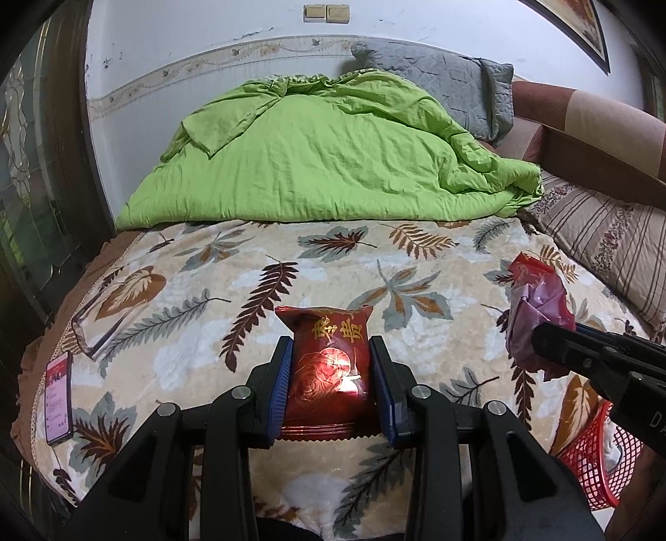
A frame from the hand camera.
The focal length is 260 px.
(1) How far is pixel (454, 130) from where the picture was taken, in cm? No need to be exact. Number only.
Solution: 63
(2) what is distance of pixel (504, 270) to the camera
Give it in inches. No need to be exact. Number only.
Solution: 17
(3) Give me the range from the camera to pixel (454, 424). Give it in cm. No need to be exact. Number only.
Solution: 6
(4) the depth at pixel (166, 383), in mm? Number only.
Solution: 239
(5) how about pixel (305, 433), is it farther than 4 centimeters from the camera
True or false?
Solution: True.
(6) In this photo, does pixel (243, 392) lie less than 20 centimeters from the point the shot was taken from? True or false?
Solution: True.
